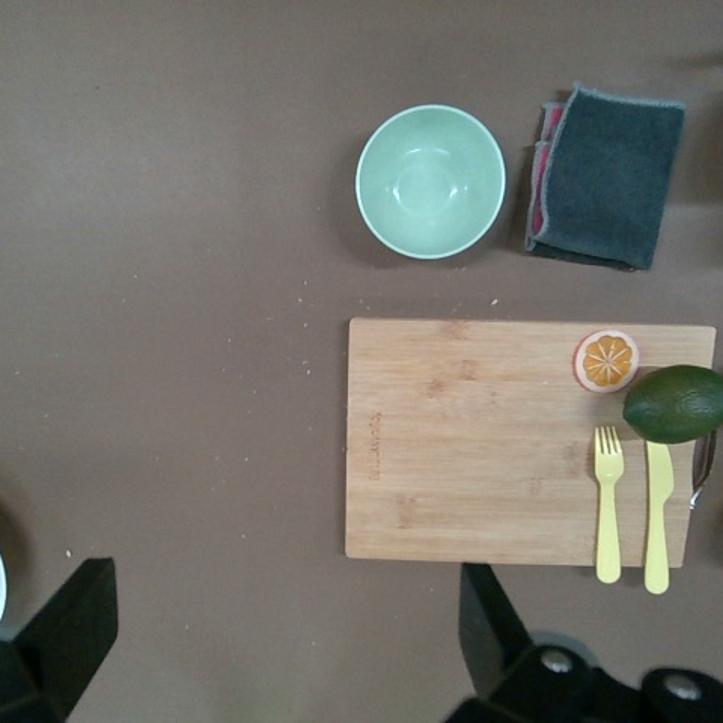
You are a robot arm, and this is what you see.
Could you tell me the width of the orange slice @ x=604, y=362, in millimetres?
roughly 59 mm
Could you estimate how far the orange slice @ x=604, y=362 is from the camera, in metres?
roughly 0.522 m
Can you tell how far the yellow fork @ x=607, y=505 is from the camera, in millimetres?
roughly 547 mm
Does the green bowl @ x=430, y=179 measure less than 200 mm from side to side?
yes
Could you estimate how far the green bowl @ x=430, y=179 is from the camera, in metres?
roughly 0.505 m
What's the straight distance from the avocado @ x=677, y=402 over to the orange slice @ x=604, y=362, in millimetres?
roughly 69 mm
